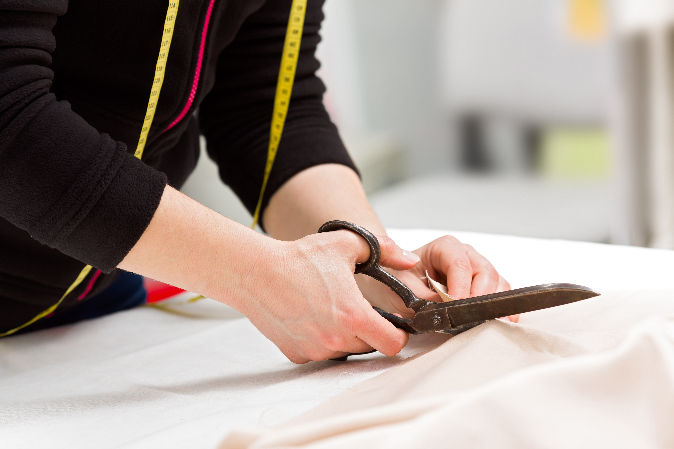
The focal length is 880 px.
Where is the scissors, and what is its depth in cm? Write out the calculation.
Pixel: (456, 309)
Opposite edges: (318, 230), (597, 295)
Size in the image = sqrt((597 - 318)^2 + (295 - 230)^2) = 286 px
True size: about 25.0 cm
Distance from the camera = focal length * true size / size in the image = 880 * 25.0 / 286 = 76.9 cm
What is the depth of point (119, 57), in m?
0.842
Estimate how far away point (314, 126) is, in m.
1.032
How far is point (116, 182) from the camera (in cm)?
71.3
